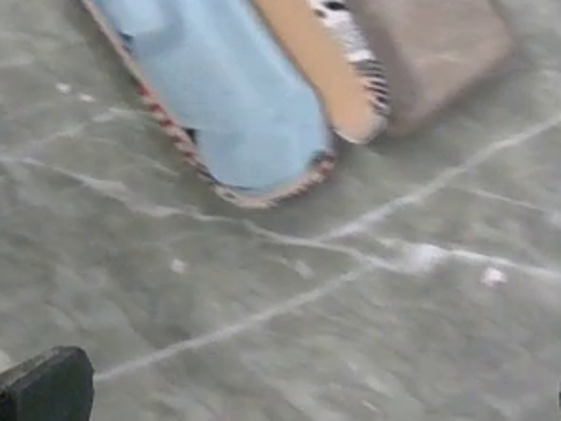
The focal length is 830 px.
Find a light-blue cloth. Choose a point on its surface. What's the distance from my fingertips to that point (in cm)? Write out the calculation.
Where the fingertips would meet: at (324, 371), depth ≈ 14.9 cm
Light-blue cloth: at (232, 90), depth ≈ 35.4 cm
Forward = object depth - fingertip depth = 35.4 - 14.9 = 20.5 cm
Right of the fingertips ≈ -4.8 cm
Down from the fingertips ≈ -9.5 cm
Total distance = sqrt(forward^2 + right^2 + down^2) = sqrt(20.5^2 + (-4.8)^2 + (-9.5)^2) = 23.1 cm
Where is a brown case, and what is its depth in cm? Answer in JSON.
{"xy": [438, 33], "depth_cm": 35.3}
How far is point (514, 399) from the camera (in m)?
0.37
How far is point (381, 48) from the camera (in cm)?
34.9
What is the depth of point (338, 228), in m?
0.37
